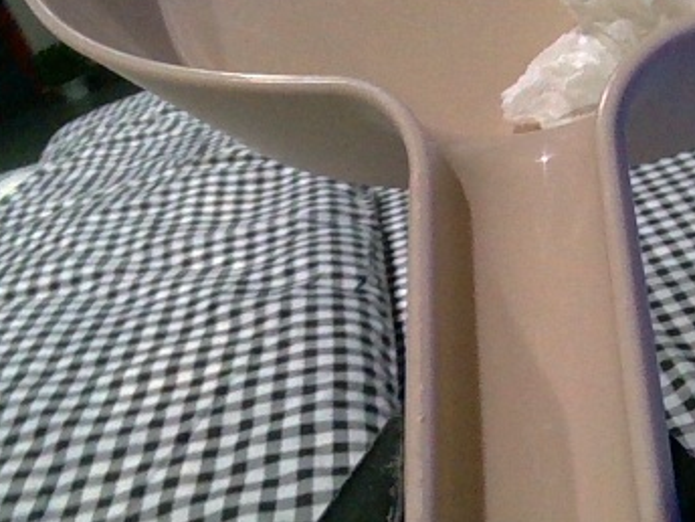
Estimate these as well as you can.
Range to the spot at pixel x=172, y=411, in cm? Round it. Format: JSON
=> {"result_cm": 57}
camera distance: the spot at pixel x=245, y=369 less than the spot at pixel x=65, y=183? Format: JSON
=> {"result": true}
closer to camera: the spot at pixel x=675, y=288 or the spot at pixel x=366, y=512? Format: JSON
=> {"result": "spot at pixel x=366, y=512"}
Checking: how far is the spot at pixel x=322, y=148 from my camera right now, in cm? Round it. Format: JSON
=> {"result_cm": 13}
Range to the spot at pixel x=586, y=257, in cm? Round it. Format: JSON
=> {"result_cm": 10}
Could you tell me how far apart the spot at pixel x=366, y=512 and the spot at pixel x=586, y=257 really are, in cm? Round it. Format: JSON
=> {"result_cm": 4}
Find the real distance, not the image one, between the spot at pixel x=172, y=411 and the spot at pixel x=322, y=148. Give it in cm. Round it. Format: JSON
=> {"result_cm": 47}
